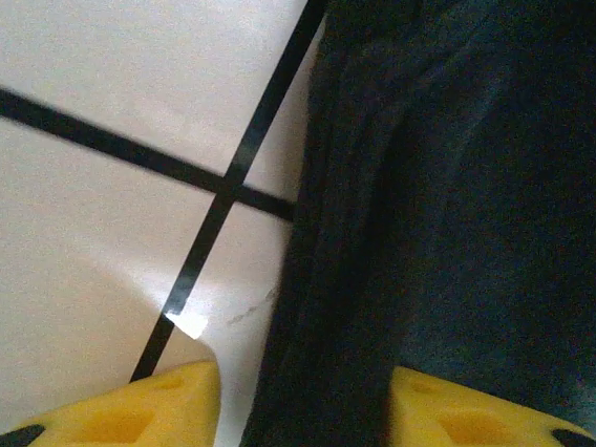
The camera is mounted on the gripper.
Need depth of point (318, 64) from the camera.
[A] 13.1 centimetres
[B] 7.2 centimetres
-> [B] 7.2 centimetres
Depth reading at point (580, 92)?
[A] 4.9 centimetres
[B] 8.8 centimetres
[C] 2.7 centimetres
-> [B] 8.8 centimetres
Could you estimate how far point (355, 48) is from the camera?
[A] 14.4 centimetres
[B] 6.9 centimetres
-> [B] 6.9 centimetres
I want to know how far point (446, 209) is from the camera.
[A] 8.7 centimetres
[B] 4.3 centimetres
-> [A] 8.7 centimetres
